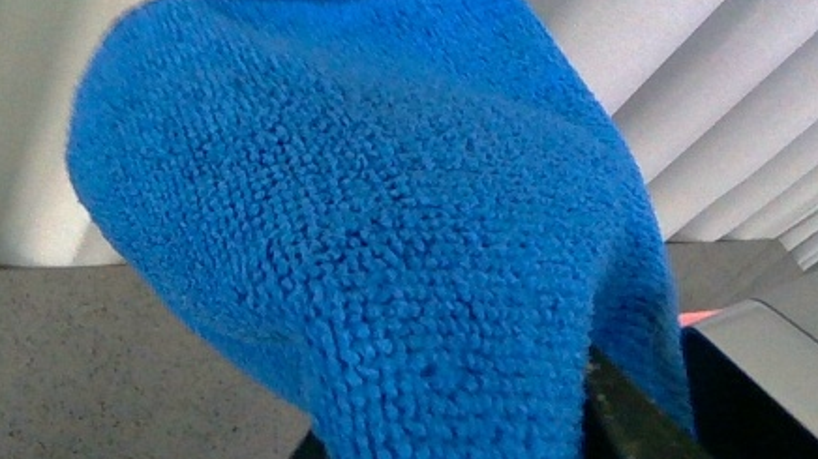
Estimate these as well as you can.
What's the straight-line gap from fingertip to the towel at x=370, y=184? Measure in millimetres. Number only. 32
